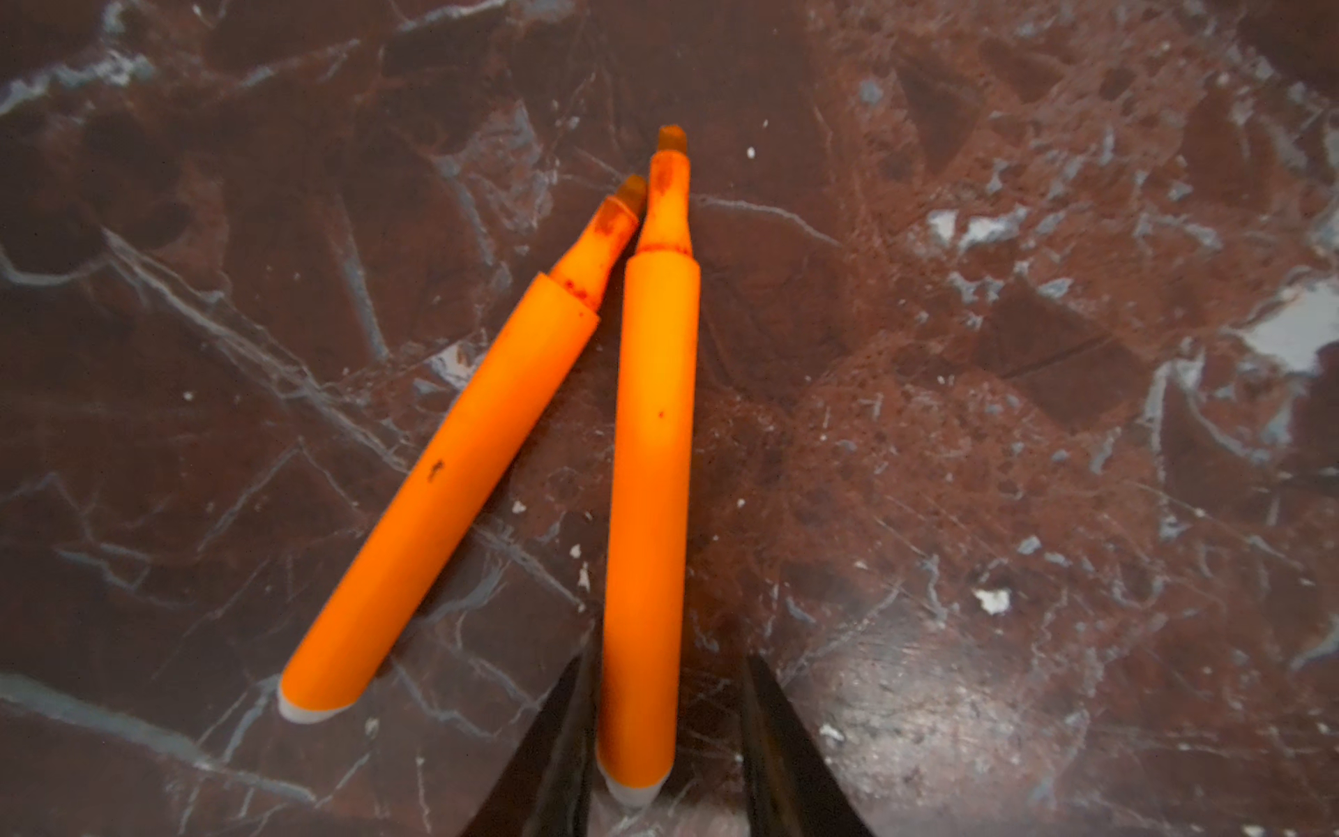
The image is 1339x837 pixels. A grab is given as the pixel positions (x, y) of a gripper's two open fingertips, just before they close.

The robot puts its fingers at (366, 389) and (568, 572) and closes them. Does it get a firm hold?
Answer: Yes

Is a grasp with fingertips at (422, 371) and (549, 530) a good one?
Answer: Yes

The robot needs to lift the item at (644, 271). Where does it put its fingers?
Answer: [[428, 374], [695, 585]]

